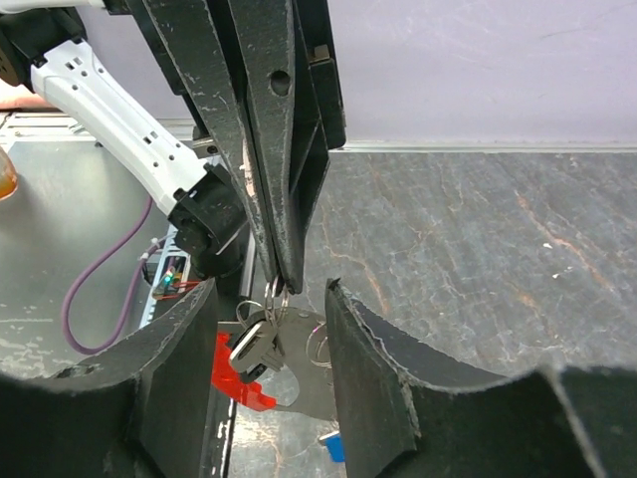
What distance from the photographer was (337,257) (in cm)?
57.4

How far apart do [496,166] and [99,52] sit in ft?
2.14

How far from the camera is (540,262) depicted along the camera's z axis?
57.3cm

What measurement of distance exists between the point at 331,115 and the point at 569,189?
57.3 cm

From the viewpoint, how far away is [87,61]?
0.41 m

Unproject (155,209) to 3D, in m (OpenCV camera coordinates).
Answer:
(-0.243, -0.044, 0.621)

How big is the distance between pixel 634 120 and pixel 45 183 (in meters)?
0.97

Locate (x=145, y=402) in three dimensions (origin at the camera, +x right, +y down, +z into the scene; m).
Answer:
(-0.024, 0.023, 0.058)

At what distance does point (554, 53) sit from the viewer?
662 millimetres

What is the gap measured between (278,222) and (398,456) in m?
0.11

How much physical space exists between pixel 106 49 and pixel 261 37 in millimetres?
649

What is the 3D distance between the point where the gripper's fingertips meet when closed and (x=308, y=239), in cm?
44.3

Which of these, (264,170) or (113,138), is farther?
(113,138)

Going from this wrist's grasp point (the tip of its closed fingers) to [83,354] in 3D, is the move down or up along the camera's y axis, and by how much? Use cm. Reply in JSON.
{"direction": "down", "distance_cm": 11.8}

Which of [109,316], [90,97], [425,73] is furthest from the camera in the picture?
[425,73]

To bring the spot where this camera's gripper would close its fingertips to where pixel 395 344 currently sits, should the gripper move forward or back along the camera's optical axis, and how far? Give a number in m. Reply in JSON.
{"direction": "back", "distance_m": 0.058}

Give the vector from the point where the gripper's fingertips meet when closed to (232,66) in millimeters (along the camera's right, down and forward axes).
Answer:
(-15, -80, 6)

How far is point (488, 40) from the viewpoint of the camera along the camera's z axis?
64.5 centimetres

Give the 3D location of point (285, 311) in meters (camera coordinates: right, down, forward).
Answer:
(-0.014, 0.029, 0.175)

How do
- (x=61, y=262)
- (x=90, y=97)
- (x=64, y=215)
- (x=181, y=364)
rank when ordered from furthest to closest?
(x=64, y=215) → (x=61, y=262) → (x=90, y=97) → (x=181, y=364)

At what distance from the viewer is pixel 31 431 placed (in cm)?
3.6

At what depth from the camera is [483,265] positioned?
56.9 cm

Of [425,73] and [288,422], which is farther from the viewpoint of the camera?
[425,73]

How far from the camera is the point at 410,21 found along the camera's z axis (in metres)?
0.62

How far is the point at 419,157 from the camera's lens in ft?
2.28

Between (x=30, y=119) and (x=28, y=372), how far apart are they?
0.52 m

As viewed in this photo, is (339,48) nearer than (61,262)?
No
